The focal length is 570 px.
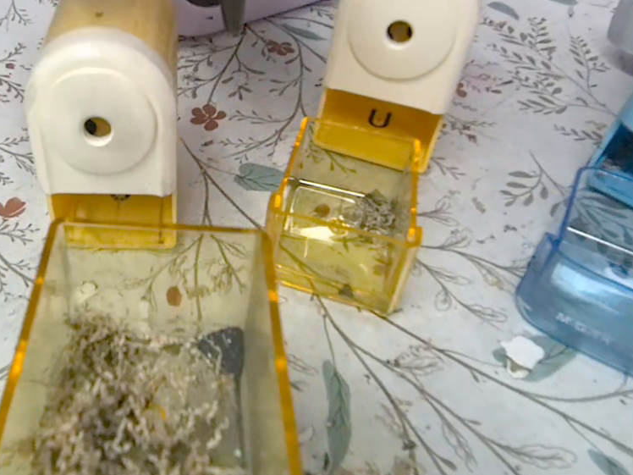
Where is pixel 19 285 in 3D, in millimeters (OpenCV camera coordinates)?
(-107, 17, 188)

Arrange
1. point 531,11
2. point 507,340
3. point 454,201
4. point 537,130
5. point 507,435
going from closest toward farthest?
point 507,435 → point 507,340 → point 454,201 → point 537,130 → point 531,11

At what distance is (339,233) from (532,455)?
0.08 metres

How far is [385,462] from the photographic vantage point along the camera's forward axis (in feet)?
0.59

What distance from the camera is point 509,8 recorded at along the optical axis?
39.1 centimetres

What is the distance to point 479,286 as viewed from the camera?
0.763 feet

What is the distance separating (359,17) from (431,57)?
0.03 m

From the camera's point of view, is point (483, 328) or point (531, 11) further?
point (531, 11)

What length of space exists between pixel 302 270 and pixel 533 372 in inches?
2.97

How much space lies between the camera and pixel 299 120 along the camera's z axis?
0.929ft

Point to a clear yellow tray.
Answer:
(143, 417)

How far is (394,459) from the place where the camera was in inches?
7.12

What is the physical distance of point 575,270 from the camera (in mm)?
203

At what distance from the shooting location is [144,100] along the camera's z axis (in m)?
0.15

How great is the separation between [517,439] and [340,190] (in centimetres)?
10.3

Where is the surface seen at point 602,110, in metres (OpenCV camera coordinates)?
(0.128, -0.059, 0.325)

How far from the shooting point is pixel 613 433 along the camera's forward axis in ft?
0.67

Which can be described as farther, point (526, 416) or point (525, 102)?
point (525, 102)
